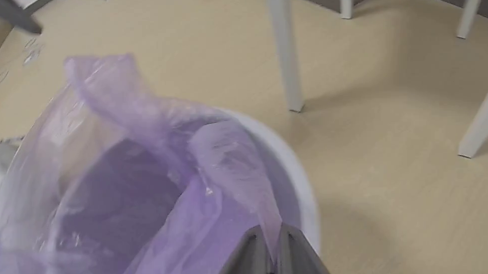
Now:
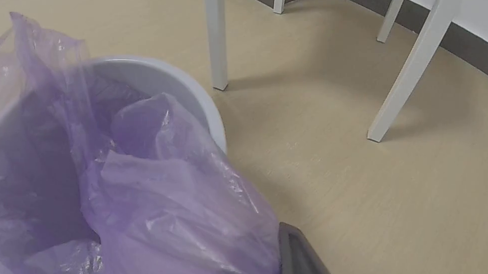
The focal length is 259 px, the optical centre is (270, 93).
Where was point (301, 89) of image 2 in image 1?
[383, 103]
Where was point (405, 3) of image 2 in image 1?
out of view
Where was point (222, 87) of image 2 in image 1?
[298, 108]
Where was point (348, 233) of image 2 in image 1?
[440, 264]
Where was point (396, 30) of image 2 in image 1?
[480, 24]
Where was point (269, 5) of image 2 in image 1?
[337, 11]
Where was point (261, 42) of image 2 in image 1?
[334, 53]
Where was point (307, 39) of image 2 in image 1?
[382, 45]
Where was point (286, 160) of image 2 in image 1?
[373, 185]
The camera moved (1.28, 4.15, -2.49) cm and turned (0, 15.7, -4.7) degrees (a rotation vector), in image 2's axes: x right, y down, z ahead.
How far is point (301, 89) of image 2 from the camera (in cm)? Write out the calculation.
Match in image 1: (383, 103)
Lens distortion: too large to triangulate
Depth by eye ≈ 56.4 cm
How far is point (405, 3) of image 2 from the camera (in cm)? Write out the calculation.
Match in image 1: out of view, so can't triangulate
Depth by eye ≈ 76.9 cm
